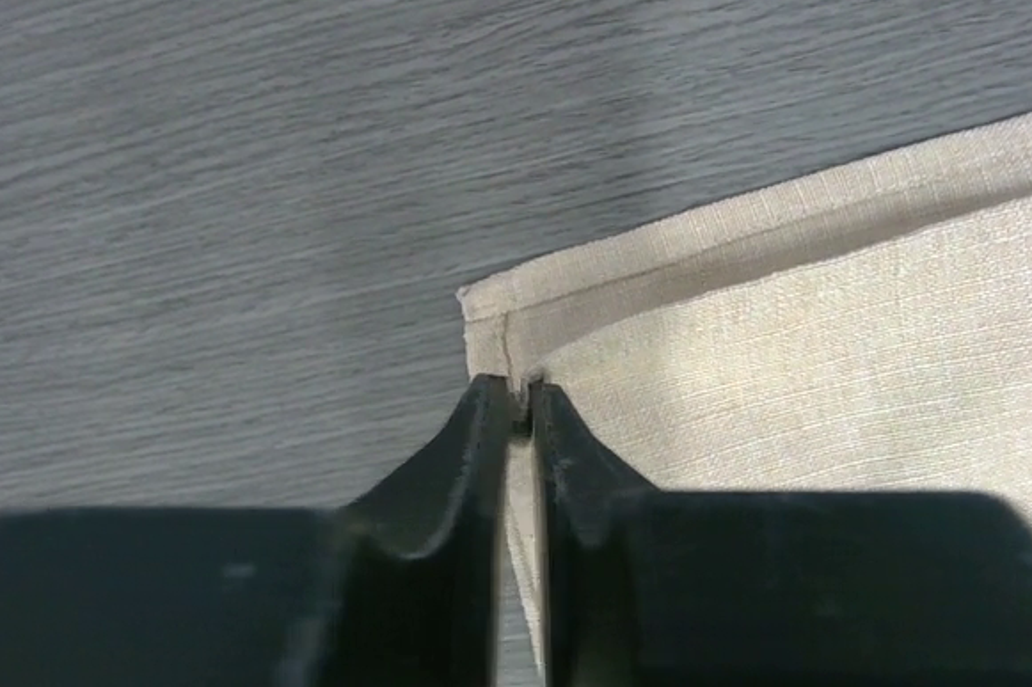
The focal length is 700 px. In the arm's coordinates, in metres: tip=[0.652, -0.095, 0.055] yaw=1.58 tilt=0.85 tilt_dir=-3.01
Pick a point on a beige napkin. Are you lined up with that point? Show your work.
Beige napkin: pixel (878, 320)
Where the gripper would land if it went straight down: (535, 378)
Offset right in the picture ≈ 0.082 m
Offset up in the picture ≈ 0.015 m
Picture right, in the arm's axes = (cos(yaw), sin(yaw)) = (cos(1.58), sin(1.58)) = (-0.009, 1.000)
Picture up, in the arm's axes = (-sin(yaw), cos(yaw)) = (-1.000, -0.009)
Move = offset right × picture right + offset up × picture up = 0.082 × (-0.009, 1.000) + 0.015 × (-1.000, -0.009) = (-0.016, 0.082) m
Target = tip + move = (0.652, -0.095) + (-0.016, 0.082) = (0.636, -0.013) m
Length of the move = √((-0.016)² + 0.082²) = 0.084 m
Lined up (within 0.02 m)? 0.084 ≥ 0.02, so no
